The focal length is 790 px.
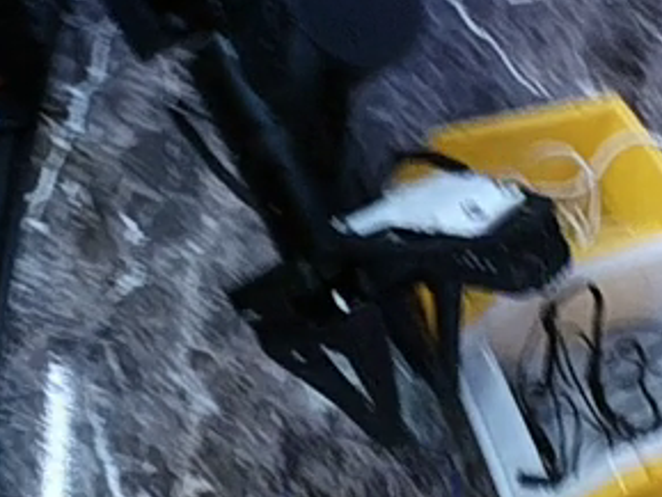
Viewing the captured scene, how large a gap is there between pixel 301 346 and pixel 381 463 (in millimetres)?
121

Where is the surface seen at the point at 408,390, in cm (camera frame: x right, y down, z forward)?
(4.7, 8.4, 46.2)

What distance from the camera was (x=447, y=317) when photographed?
0.368 metres

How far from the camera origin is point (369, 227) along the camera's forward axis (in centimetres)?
32.8

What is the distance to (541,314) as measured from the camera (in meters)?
0.430

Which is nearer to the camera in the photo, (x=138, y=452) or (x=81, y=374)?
(x=138, y=452)

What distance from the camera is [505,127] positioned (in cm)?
50.0

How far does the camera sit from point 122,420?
44.8 cm

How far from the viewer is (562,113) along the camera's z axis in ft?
1.670

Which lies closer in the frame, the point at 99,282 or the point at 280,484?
the point at 280,484

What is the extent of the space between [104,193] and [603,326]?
0.363 meters

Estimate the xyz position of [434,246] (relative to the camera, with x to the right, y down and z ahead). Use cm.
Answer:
(4.0, -0.1, 30.4)

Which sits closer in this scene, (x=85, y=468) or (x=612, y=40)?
(x=85, y=468)

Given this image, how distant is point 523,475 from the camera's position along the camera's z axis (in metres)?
0.381

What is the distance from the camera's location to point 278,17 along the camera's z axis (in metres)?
0.276

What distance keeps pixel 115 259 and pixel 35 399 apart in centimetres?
11.7

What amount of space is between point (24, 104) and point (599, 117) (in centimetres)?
46.1
